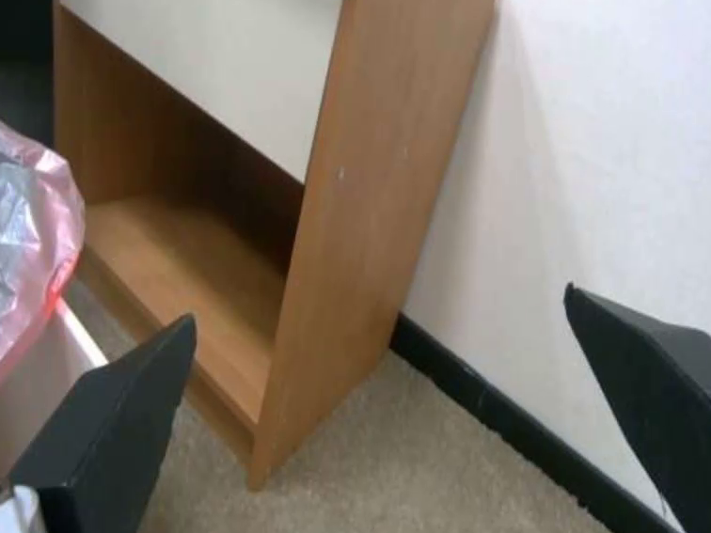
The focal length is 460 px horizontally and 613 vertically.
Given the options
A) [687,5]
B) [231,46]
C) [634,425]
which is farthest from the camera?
[687,5]

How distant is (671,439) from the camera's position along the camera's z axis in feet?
0.272

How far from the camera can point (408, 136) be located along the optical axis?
0.485 m

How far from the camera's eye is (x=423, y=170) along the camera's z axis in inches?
22.22

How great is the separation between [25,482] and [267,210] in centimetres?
72.4

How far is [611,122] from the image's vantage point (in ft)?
1.735

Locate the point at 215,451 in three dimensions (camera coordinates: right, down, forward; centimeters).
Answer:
(-15.9, 15.8, 51.4)

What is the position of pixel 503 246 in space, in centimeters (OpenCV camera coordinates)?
(20.0, -2.0, 62.2)

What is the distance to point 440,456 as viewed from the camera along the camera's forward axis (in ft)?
2.014

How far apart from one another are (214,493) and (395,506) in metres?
0.208

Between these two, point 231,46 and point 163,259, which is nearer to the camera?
point 231,46

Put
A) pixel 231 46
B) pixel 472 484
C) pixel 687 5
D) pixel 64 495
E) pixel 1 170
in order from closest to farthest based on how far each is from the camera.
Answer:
pixel 64 495
pixel 1 170
pixel 231 46
pixel 687 5
pixel 472 484

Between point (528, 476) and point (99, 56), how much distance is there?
703mm

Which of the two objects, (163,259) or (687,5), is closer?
(687,5)

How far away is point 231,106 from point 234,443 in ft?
0.932

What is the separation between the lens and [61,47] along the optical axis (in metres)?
0.525

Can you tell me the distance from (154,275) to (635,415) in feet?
1.904

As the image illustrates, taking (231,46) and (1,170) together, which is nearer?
(1,170)

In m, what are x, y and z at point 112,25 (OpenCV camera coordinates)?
(-0.248, -0.184, 0.457)

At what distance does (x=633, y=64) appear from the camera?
0.507 meters

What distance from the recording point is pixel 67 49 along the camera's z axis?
0.531m

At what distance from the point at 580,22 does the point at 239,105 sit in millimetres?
396

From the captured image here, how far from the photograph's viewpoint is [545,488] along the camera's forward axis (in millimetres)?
626
